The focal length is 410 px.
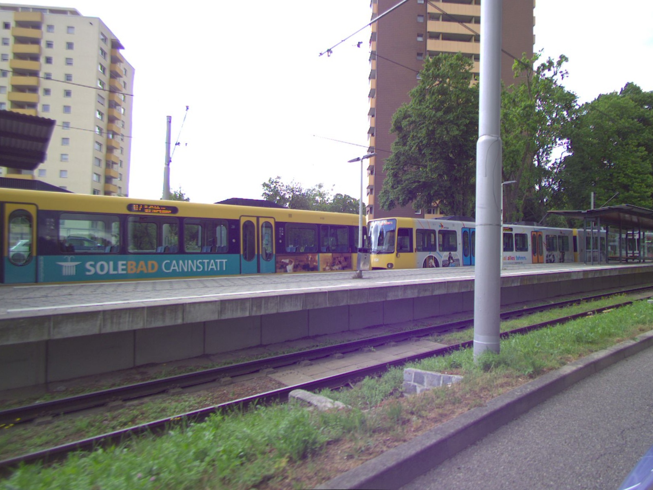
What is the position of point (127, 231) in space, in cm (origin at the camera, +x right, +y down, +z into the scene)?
(-599, -38, 1245)

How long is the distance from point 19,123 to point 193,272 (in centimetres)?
729

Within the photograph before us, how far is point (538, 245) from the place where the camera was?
26.4 metres

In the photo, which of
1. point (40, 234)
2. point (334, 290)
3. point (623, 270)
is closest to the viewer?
point (334, 290)

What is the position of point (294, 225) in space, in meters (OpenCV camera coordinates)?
(-1.45, -0.87, 18.87)

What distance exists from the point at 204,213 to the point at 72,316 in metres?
8.27

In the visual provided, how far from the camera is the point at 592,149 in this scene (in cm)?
4565

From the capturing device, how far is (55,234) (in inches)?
448

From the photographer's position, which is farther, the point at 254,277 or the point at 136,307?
the point at 254,277

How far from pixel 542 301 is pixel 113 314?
1439 centimetres

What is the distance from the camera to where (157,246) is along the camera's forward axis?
50.2 ft

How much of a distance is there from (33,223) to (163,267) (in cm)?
350

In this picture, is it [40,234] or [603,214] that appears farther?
[603,214]

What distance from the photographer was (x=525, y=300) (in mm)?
14835

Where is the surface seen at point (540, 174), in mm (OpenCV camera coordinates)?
(21712, -6849, 40098)

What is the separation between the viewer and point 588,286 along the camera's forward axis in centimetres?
1860

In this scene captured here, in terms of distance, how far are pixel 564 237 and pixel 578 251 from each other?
6.32ft

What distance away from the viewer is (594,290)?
1858 centimetres

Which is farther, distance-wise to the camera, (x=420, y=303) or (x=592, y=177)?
(x=592, y=177)

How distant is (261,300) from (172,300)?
158 cm

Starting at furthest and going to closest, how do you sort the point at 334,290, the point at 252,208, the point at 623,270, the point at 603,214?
the point at 603,214, the point at 623,270, the point at 252,208, the point at 334,290

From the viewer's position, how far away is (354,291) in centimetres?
912

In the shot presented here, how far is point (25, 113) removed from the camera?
6.43 metres
